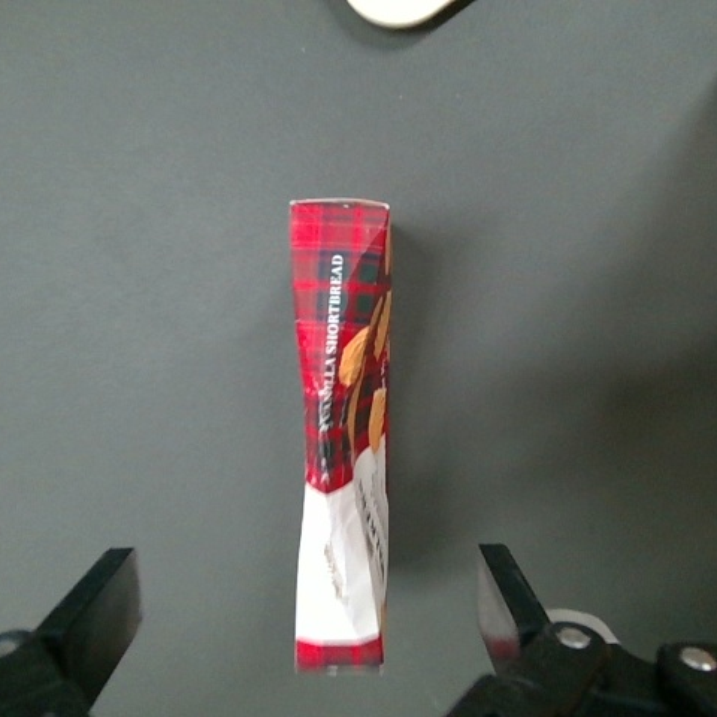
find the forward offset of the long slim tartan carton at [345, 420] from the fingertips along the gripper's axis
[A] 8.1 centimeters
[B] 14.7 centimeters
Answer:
[A]
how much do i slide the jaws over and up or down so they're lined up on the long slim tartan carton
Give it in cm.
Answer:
right by 1.2 centimeters; up by 1.7 centimeters
